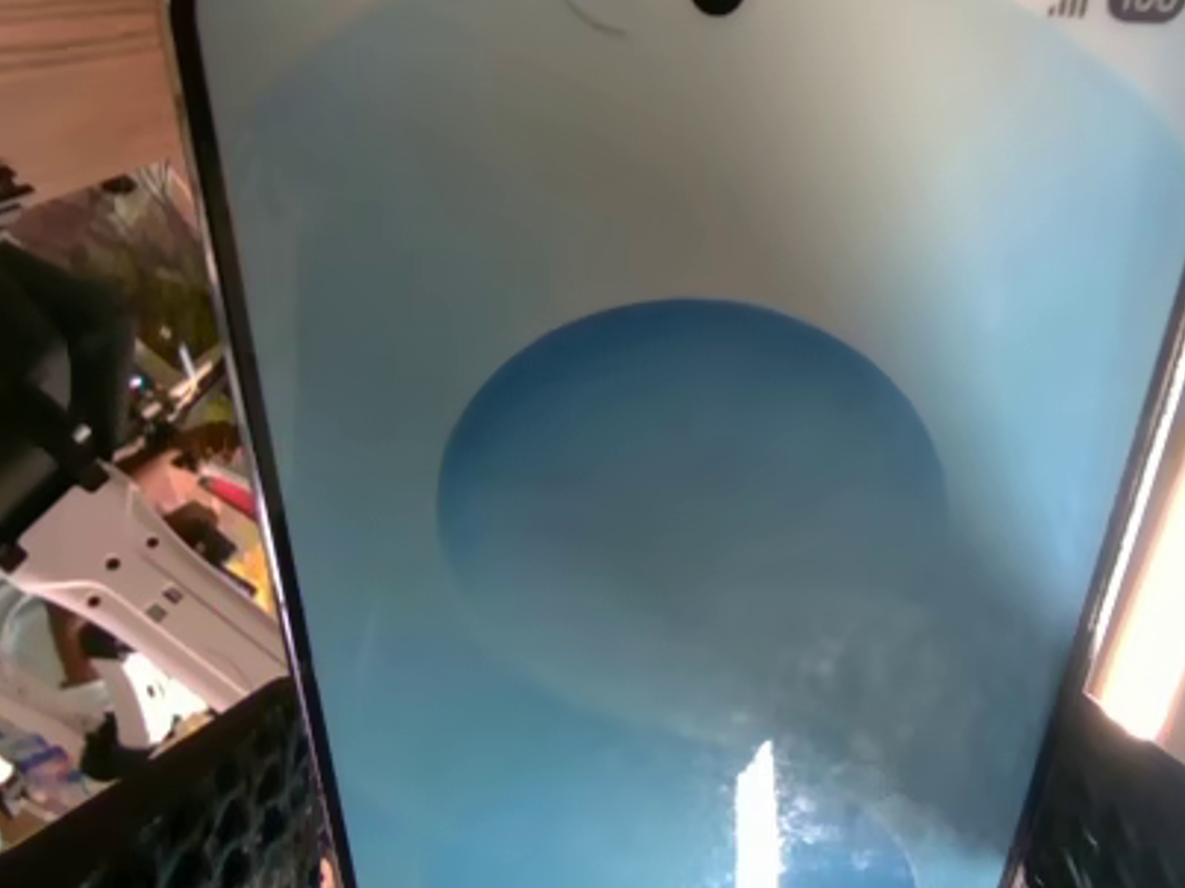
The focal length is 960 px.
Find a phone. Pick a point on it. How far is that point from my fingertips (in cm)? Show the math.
Where the fingertips would meet: pixel (671, 728), depth: about 9.5 cm
Phone: pixel (721, 183), depth: about 6.5 cm
Ahead = object depth - fingertip depth = 6.5 - 9.5 = -3.0 cm
Right of the fingertips: about 0.4 cm
Down from the fingertips: about -4.8 cm
Total distance = sqrt(ahead^2 + right^2 + down^2) = sqrt((-3.0)^2 + 0.4^2 + (-4.8)^2) = 5.7 cm
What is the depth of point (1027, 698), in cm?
8.4
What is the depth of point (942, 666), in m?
0.08
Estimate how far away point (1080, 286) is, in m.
0.07
